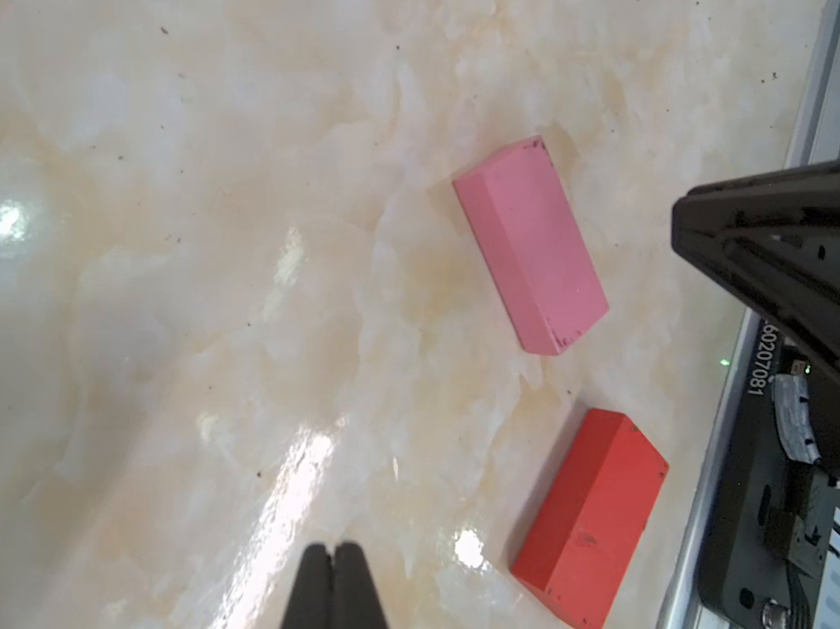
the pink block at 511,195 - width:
1.3 inches
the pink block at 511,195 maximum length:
2.4 inches
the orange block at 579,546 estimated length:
2.4 inches
